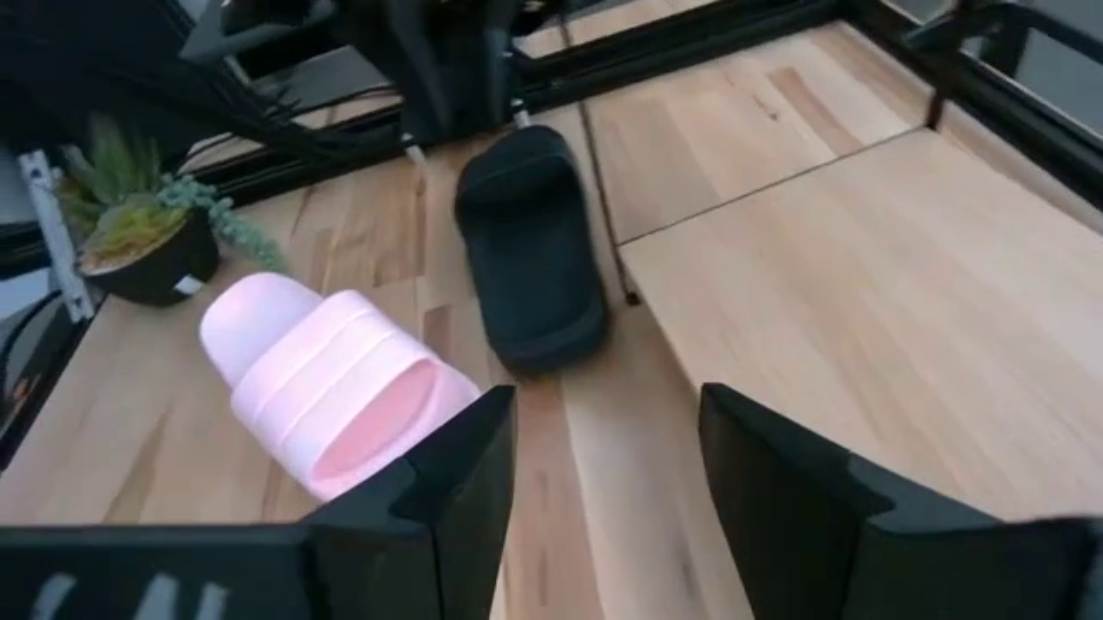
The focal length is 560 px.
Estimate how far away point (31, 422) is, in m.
0.416
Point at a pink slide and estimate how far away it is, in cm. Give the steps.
Pixel: (347, 390)
Opposite edges: (258, 437), (382, 313)
Size in pixels = √((382 − 258)² + (437 − 313)²) = 175 px
Real size ≈ 9.3 cm
Distance = focal length × real size ÷ size in pixels = 560 × 9.3 ÷ 175 = 29.8 cm
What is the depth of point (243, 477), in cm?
33.6
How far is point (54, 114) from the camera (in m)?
0.463
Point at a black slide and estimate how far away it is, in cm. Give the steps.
Pixel: (523, 223)
Opposite edges: (471, 266), (587, 236)
Size in pixels = √((587 − 471)² + (266 − 236)²) = 120 px
Real size ≈ 8.0 cm
Distance = focal length × real size ÷ size in pixels = 560 × 8.0 ÷ 120 = 37.3 cm
